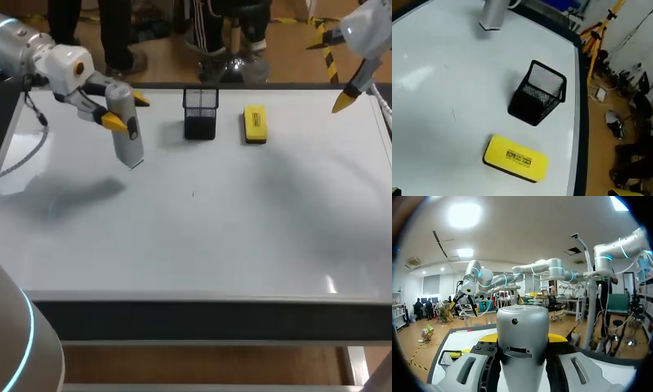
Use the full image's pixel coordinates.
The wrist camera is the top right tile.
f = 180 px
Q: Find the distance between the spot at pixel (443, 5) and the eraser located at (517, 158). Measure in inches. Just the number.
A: 22
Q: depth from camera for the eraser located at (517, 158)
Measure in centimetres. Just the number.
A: 30
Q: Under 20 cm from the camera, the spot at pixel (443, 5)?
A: no
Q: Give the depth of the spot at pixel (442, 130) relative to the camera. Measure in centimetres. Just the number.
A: 29
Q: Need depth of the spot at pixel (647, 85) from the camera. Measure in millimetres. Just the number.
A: 1359
